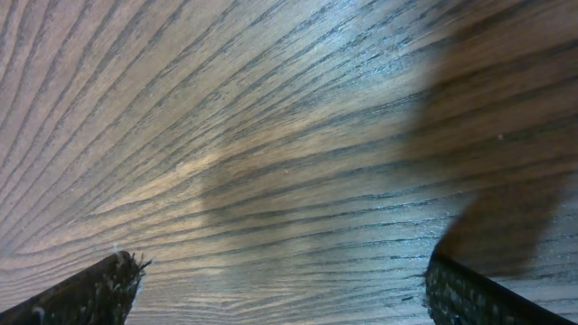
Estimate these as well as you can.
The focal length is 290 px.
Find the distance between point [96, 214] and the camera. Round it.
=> 17 centimeters
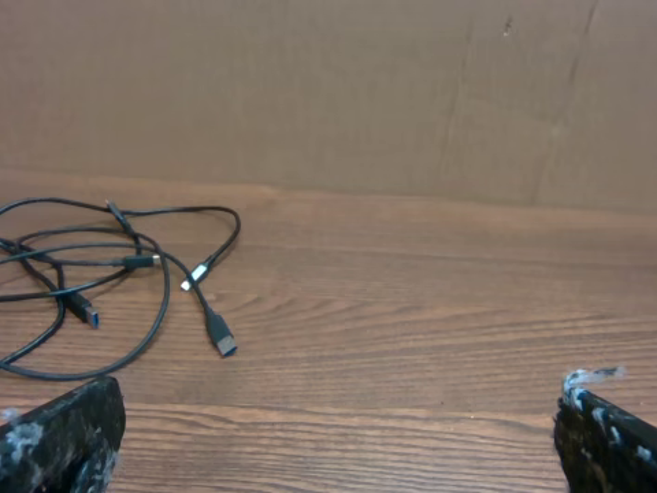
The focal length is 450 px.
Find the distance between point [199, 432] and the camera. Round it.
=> 28 centimeters
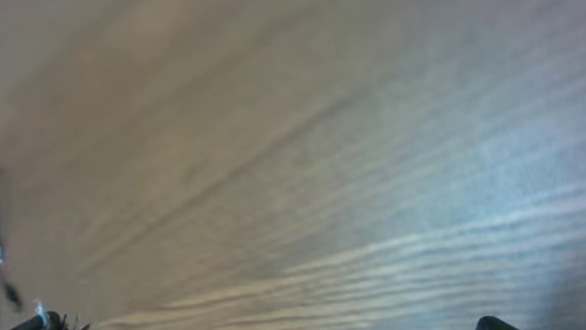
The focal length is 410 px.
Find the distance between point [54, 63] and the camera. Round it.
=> 58 centimeters
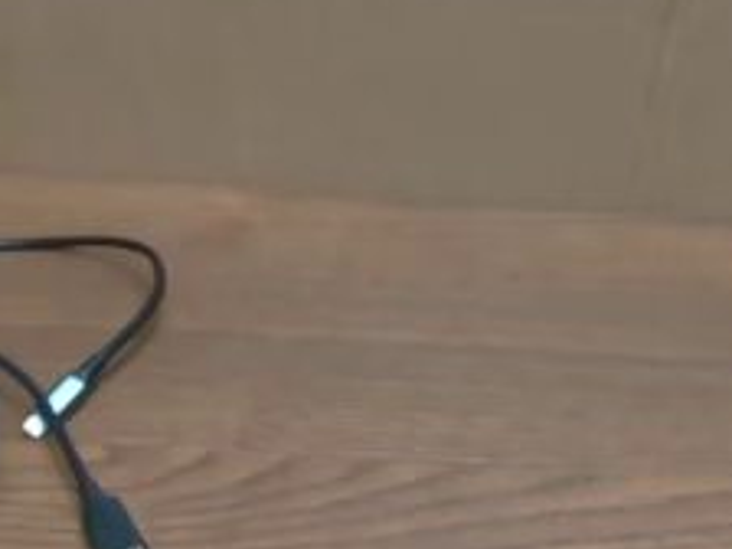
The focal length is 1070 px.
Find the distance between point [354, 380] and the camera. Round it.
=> 45 centimeters
